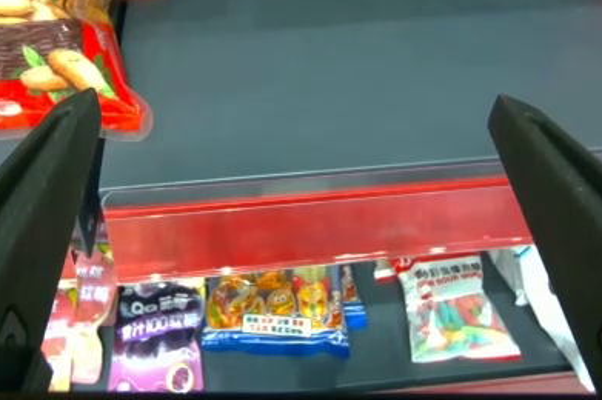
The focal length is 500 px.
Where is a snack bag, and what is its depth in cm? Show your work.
Pixel: (273, 308)
Edge pixels: (208, 311), (342, 311)
Size in pixels = 342 − 208 = 134 px
True size ≈ 14.6 cm
Distance = focal length × true size / size in pixels = 500 × 14.6 / 134 = 54.5 cm
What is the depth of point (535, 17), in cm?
31.8
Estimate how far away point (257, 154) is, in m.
0.244
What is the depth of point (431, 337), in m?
0.528
